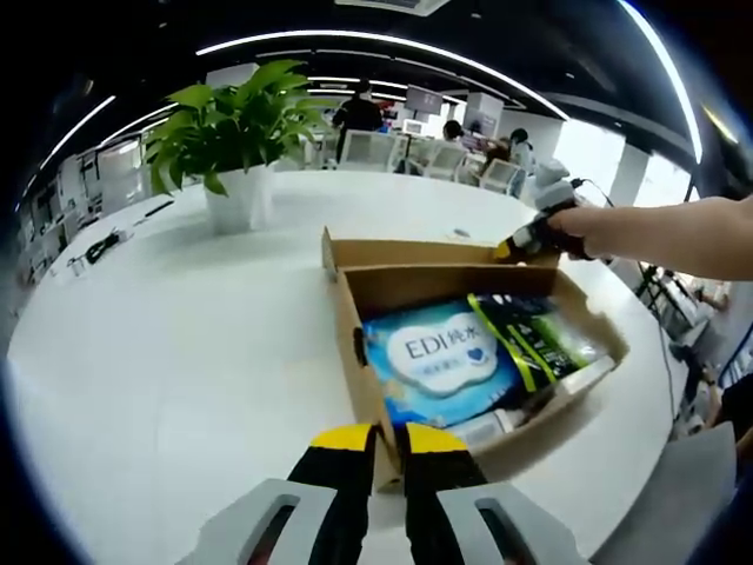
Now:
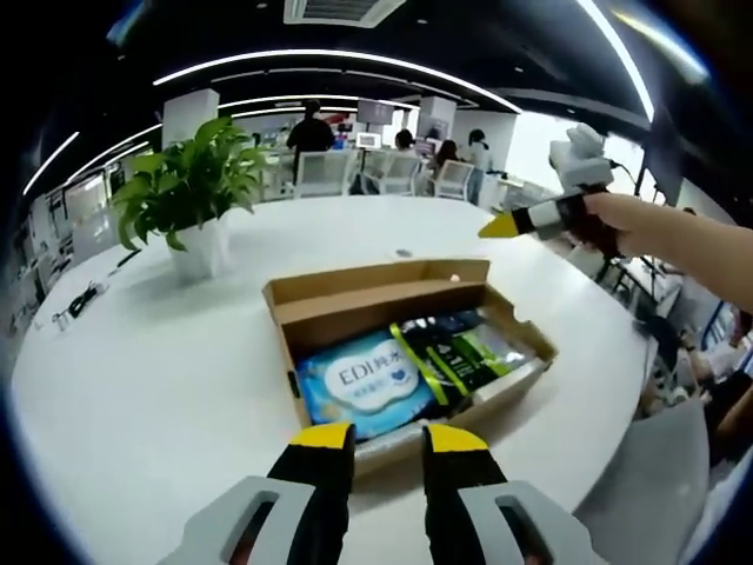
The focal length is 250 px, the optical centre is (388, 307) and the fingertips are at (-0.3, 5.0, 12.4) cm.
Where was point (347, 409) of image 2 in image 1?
[413, 388]
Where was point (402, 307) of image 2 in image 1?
[478, 278]
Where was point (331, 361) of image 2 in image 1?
[395, 329]
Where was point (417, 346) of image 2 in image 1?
[497, 322]
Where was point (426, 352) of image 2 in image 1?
[508, 331]
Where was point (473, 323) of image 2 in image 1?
[549, 308]
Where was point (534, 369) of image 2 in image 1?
[607, 366]
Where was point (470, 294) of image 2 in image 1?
[541, 279]
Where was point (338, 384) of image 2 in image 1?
[404, 357]
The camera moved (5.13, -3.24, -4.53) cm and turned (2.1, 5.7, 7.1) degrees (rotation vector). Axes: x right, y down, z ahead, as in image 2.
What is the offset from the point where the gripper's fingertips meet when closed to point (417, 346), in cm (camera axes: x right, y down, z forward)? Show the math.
In image 1: (497, 322)
Lens distortion: too large to triangulate
Depth ≈ 27.8 cm
Right of the camera = (x - centre x) × depth / focal length = (417 - 388) × 27.8 / 250 = 3.2 cm
Down from the camera = (y - centre y) × depth / focal length = (346 - 307) × 27.8 / 250 = 4.3 cm
From the fingertips = (right, down, depth) - fingertips = (3.2, 4.3, 27.8) - (-0.3, 5.0, 12.4) = (3.5, -0.7, 15.4) cm
Would closing now pinch that exact spot? no
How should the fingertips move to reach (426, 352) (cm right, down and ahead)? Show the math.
In image 1: (508, 331)
Lens distortion: too large to triangulate
Depth ≈ 27.0 cm
Right of the camera ≈ 4.2 cm
Down from the camera ≈ 5.0 cm
From the fingertips = (right, down, depth) - fingertips = (4.2, 5.0, 27.0) - (-0.3, 5.0, 12.4) = (4.5, 0.0, 14.6) cm
Would closing now pinch that exact spot? no
